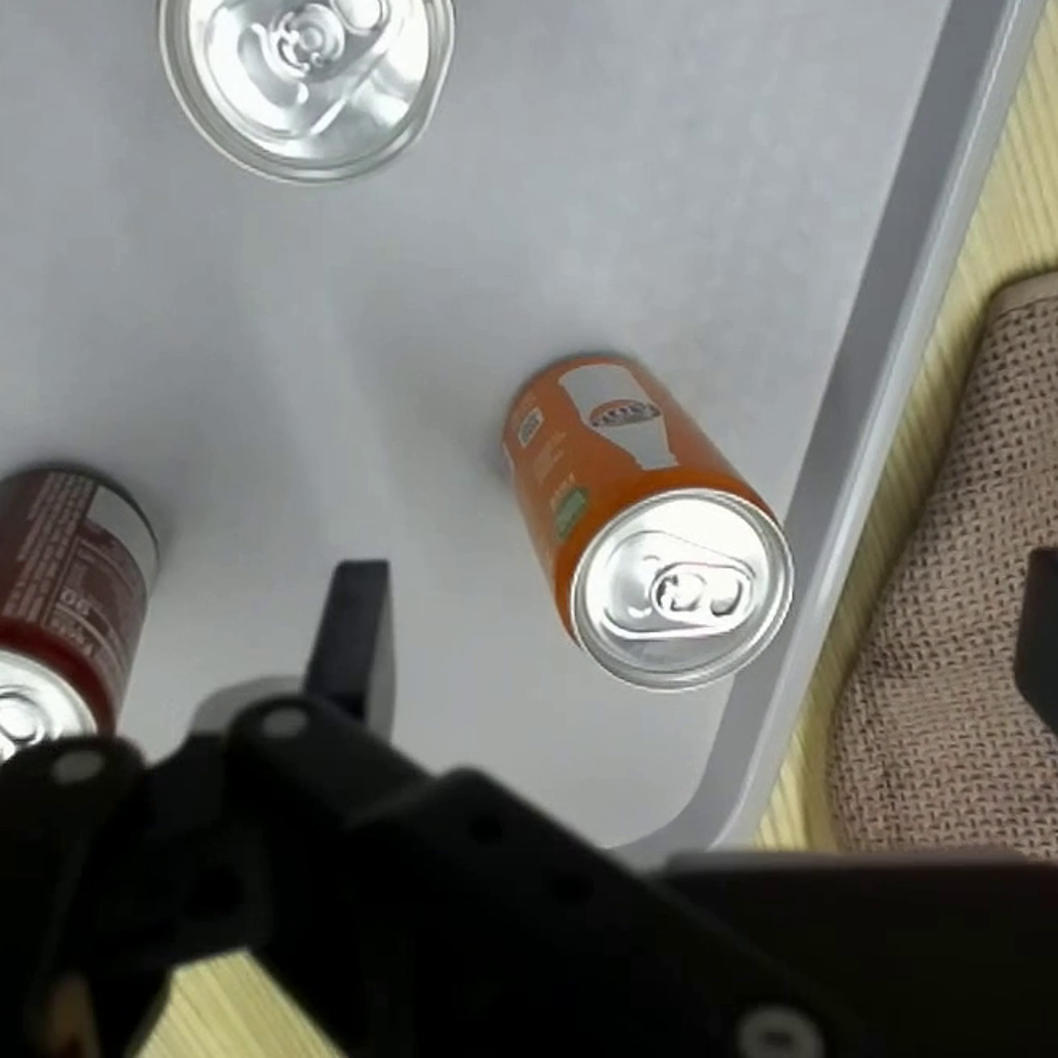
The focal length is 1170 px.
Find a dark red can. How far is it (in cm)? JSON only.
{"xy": [32, 586], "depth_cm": 27.8}
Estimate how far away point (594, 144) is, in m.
0.335
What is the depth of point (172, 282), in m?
0.333
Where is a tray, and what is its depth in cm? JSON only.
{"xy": [365, 338], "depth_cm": 34.7}
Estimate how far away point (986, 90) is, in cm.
32.8
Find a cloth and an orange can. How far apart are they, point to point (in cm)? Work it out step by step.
Cloth: pixel (965, 609), depth ~ 37.0 cm
Orange can: pixel (607, 464), depth ~ 28.3 cm
Offset in the image plane ~ 13.1 cm
Depth offset = 37.0 - 28.3 = 8.7 cm
Straight-line distance = sqrt(offset in the image plane**2 + depth offset**2) = sqrt(13.1**2 + 8.7**2) = 15.7 cm
